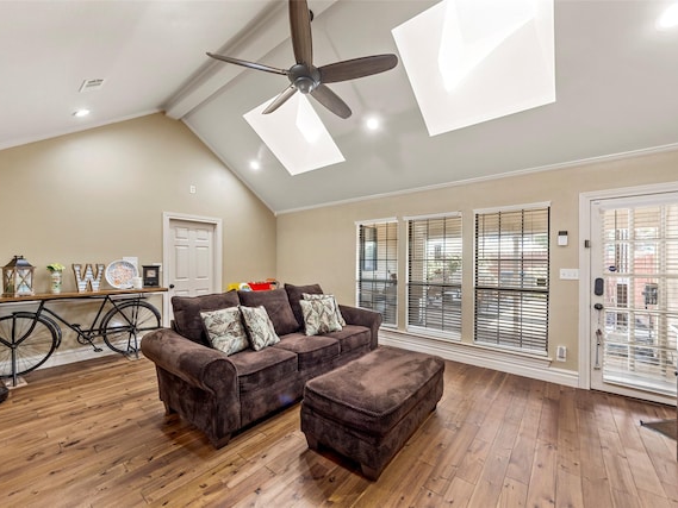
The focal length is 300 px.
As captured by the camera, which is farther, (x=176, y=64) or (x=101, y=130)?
(x=101, y=130)

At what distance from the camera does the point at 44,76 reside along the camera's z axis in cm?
227

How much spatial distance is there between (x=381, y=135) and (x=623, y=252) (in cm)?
282

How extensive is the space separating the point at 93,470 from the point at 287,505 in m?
1.29

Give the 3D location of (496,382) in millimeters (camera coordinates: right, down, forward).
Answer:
(1721, 1412, 3312)

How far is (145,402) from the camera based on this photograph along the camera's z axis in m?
2.71

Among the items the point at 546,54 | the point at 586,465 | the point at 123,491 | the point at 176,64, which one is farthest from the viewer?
the point at 176,64

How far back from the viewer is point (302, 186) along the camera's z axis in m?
5.16

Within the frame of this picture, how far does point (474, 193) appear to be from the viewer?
387cm

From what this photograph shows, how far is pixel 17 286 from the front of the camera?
3.14 metres

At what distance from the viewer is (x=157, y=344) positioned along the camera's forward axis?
2301 millimetres

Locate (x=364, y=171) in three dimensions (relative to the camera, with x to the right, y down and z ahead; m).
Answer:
(0.36, -1.21, 4.39)

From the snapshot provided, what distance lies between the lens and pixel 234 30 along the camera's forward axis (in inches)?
108

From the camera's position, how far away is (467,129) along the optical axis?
3270 millimetres

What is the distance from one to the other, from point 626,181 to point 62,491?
5.04 meters

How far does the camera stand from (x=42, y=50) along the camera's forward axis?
1983 mm

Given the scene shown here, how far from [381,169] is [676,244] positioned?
3.08 metres

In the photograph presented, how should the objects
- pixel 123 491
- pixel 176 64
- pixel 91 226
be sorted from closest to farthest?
pixel 123 491 → pixel 176 64 → pixel 91 226

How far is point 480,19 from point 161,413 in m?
4.44

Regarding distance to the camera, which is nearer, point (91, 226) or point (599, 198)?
point (599, 198)

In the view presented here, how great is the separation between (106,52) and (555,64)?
143 inches

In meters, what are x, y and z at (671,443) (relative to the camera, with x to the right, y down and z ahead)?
(2.43, 1.39, 2.24)

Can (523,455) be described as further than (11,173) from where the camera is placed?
No
